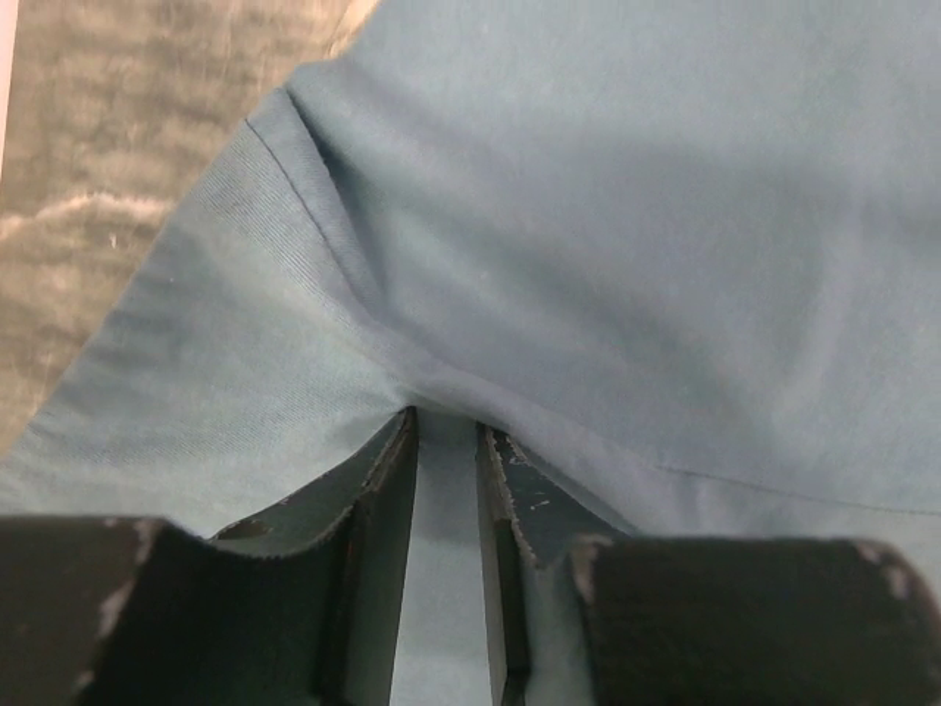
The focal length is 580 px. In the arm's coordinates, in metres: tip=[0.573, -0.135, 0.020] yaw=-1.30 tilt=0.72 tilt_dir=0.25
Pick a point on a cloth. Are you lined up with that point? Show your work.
Cloth: pixel (628, 234)
Where the gripper would land, going straight down: (445, 425)
Offset right in the image ≈ 0.043 m
Offset up in the image ≈ 0.048 m
Image right, in the arm's axes = (cos(yaw), sin(yaw)) = (cos(-1.30), sin(-1.30)) = (0.267, -0.964)
Image up, in the arm's axes = (-sin(yaw), cos(yaw)) = (0.964, 0.267)
Move = offset right × image right + offset up × image up = 0.043 × (0.267, -0.964) + 0.048 × (0.964, 0.267) = (0.058, -0.029) m
Target = tip + move = (0.573, -0.135) + (0.058, -0.029) = (0.631, -0.164) m
Distance to move = √(0.058² + (-0.029)²) = 0.065 m
Lined up (within 0.02 m)? 0.065 ≥ 0.02, so no
